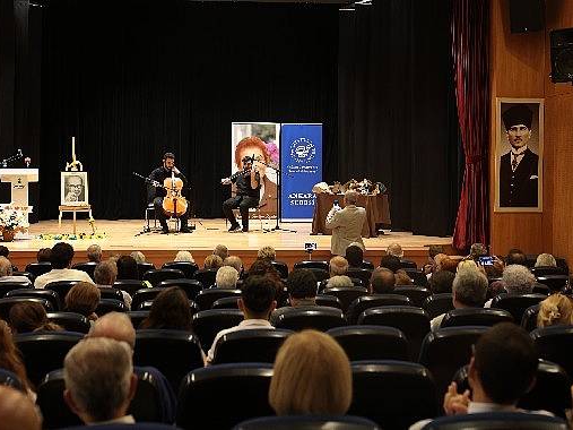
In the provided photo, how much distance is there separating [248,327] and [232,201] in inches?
476

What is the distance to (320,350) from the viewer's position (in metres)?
2.67

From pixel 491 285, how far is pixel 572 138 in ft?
18.5

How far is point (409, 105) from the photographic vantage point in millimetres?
17684

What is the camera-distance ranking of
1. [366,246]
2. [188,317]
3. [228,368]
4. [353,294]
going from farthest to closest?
1. [366,246]
2. [353,294]
3. [188,317]
4. [228,368]

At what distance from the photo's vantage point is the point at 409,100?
57.9 feet

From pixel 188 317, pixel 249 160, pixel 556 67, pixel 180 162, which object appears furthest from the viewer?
pixel 180 162

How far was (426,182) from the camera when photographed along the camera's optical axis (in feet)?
53.7

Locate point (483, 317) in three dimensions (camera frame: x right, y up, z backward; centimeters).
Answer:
(108, -56, -505)

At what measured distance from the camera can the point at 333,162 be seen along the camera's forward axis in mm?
22421

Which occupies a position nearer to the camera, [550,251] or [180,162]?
[550,251]

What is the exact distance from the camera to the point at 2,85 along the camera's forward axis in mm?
17020

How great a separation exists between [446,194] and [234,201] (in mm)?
3859

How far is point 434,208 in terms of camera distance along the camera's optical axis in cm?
1620

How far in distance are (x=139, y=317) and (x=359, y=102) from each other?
14.5m

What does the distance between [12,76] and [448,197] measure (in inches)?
333

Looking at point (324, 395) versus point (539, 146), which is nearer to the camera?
point (324, 395)

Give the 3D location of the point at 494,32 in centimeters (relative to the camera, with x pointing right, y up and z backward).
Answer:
(291, 256, -1285)

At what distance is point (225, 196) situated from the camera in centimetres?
2234

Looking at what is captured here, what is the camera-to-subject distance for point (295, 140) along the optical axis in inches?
791

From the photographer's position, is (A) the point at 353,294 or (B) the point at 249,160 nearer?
(A) the point at 353,294

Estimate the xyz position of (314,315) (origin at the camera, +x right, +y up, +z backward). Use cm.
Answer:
(16, -56, -509)

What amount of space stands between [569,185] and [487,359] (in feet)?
33.1
